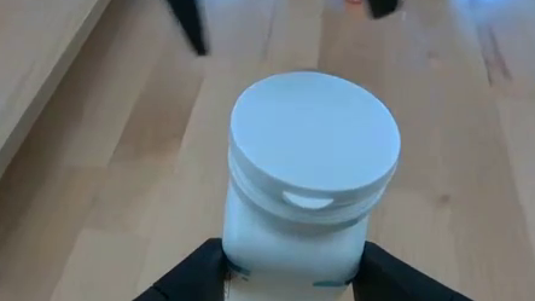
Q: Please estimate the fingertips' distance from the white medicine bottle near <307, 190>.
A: 3.7 cm
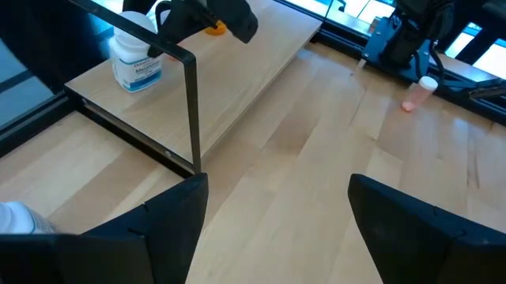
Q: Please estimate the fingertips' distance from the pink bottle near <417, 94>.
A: 42.6 cm
